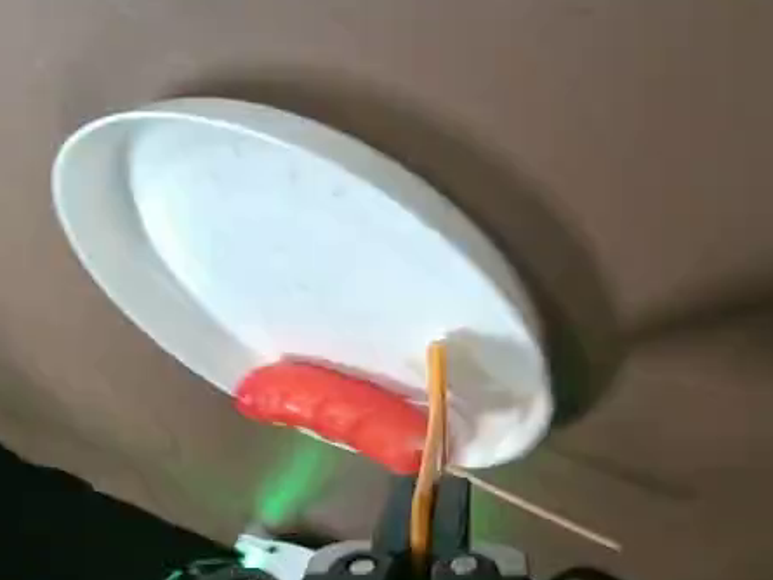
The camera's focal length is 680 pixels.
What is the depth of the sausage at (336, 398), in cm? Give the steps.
Actual size ≈ 2.9 cm
Opposite edges: (321, 440), (347, 373)
Size in pixels = √((347 - 321)² + (440 - 373)²) = 72 px
Distance from the camera = focal length · actual size / size in pixels = 680 · 2.9 / 72 = 27.4 cm
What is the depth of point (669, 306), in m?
0.187
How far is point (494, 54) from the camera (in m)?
0.148
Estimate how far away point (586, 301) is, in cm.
19.8
